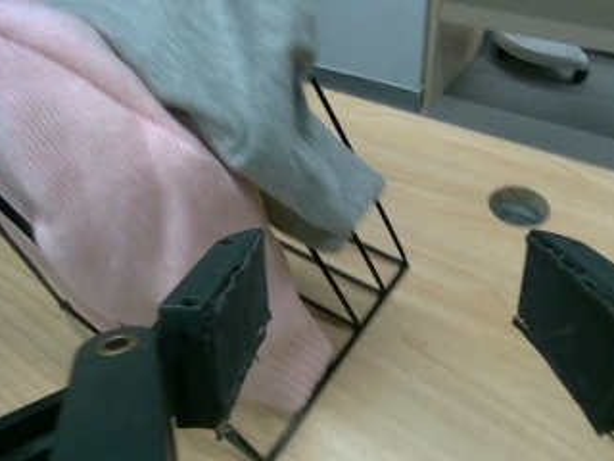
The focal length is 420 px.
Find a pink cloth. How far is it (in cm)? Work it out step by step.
Position in the image: (129, 198)
Opposite edges: (55, 275), (192, 135)
Apparent size = √((192 - 55)² + (275 - 135)²) = 196 px
Physical size ≈ 7.0 cm
Depth = focal length × physical size / apparent size = 420 × 7.0 / 196 = 15.0 cm
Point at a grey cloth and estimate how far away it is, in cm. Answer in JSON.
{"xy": [219, 52], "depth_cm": 15.1}
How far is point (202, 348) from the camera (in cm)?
6.7
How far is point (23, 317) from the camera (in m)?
0.289
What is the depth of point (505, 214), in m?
0.344
